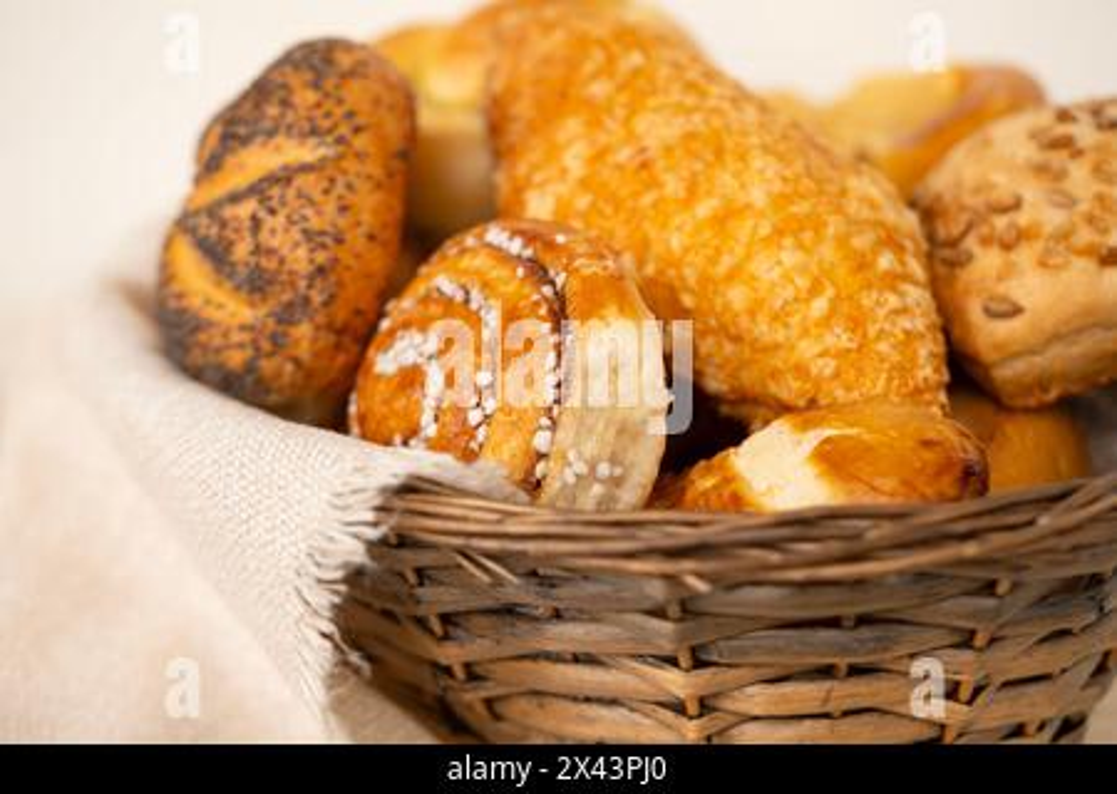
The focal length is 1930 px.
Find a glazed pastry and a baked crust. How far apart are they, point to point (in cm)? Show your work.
Glazed pastry: pixel (721, 217), depth ≈ 44.1 cm
Baked crust: pixel (289, 234), depth ≈ 46.3 cm
Difference across the image ≈ 10.2 cm
Depth difference = 46.3 − 44.1 = 2.2 cm
Total distance = √(difference across the image² + depth difference²) = √(10.2² + 2.2²) = 10.4 cm
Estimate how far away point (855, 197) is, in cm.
44.9
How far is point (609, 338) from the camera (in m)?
0.406
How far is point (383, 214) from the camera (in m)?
0.470
